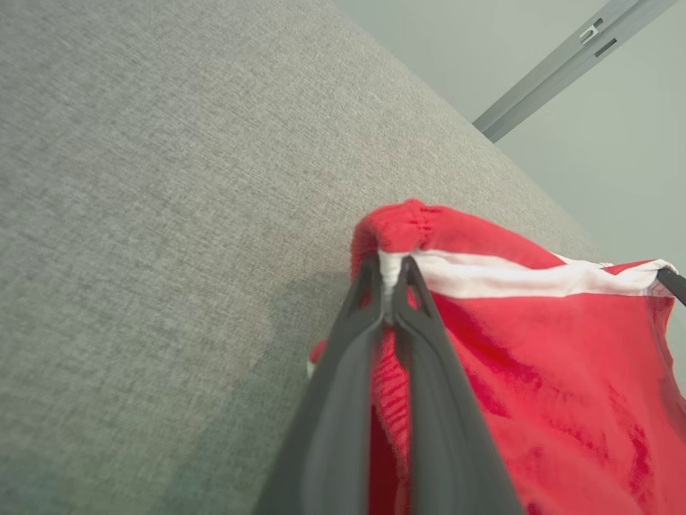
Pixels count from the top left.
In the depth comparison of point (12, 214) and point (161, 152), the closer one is point (12, 214).
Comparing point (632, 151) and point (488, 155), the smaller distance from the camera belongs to point (488, 155).
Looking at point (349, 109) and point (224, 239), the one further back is point (349, 109).
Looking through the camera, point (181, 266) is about 4.4 in away.
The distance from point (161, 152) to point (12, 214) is 1.8 in.
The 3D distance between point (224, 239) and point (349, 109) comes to 4.6 in.
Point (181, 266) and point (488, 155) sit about 10.7 in from each other.
